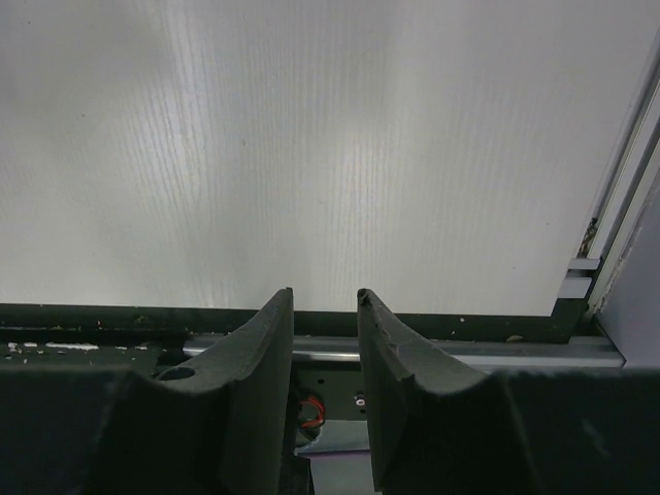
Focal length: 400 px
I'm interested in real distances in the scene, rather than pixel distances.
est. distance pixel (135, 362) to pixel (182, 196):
18 centimeters
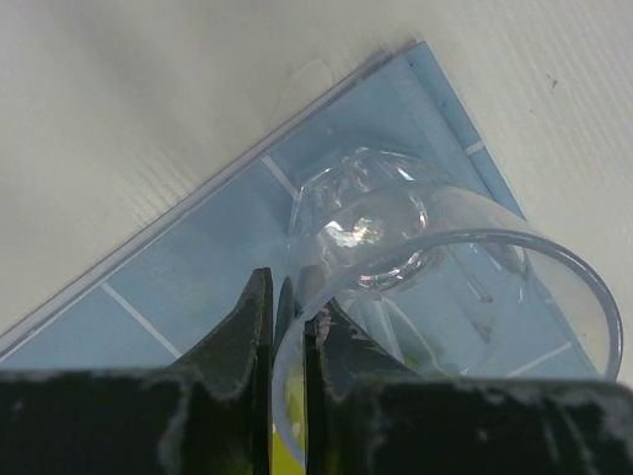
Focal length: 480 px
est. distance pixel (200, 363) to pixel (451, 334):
16 centimeters
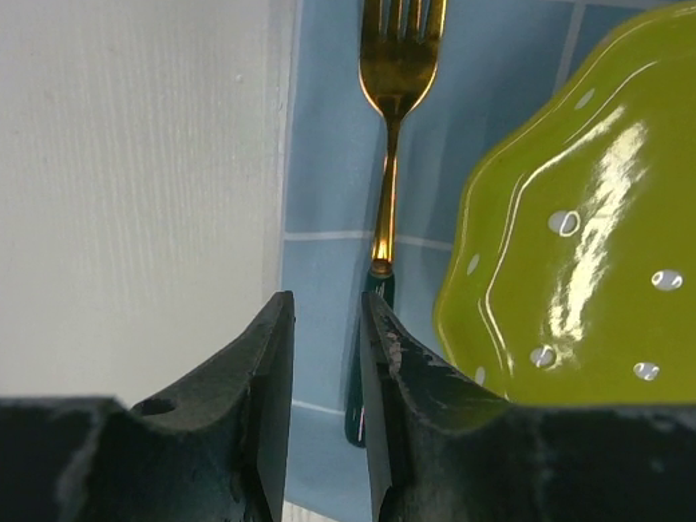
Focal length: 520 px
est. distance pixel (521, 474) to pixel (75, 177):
21 centimeters
